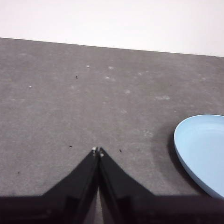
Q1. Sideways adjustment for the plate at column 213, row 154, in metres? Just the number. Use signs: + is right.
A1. 0.174

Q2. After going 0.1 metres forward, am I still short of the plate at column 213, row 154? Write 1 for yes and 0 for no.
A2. 1

